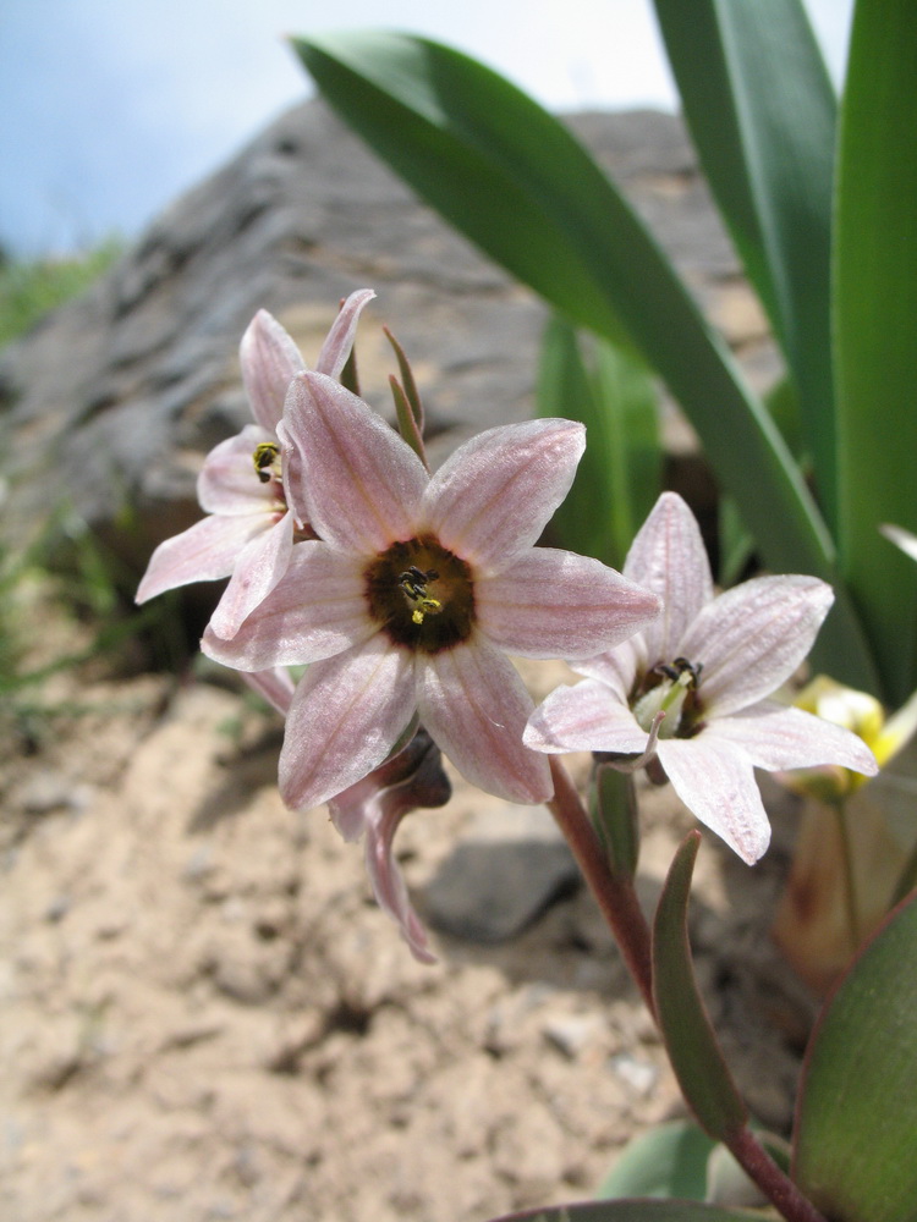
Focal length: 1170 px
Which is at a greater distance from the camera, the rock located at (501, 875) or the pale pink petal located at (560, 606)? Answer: the rock
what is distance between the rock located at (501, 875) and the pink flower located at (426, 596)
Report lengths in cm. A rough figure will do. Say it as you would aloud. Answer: ten centimetres
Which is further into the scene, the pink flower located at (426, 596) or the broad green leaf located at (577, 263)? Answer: the broad green leaf
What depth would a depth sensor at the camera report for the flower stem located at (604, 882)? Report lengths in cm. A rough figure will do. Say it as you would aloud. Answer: nine centimetres
